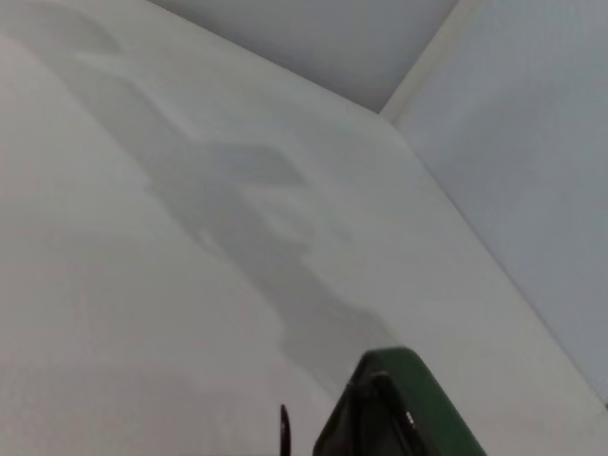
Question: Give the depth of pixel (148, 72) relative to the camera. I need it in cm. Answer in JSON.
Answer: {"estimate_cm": 50.2}

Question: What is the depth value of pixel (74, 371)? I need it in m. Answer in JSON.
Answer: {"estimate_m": 0.252}

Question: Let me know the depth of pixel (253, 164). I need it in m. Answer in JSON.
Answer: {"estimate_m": 0.486}

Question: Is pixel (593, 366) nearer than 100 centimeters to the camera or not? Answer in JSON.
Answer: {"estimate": true}

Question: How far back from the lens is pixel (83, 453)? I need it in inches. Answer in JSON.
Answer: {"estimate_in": 9.0}

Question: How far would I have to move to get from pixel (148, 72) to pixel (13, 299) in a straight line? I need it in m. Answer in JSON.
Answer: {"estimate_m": 0.276}

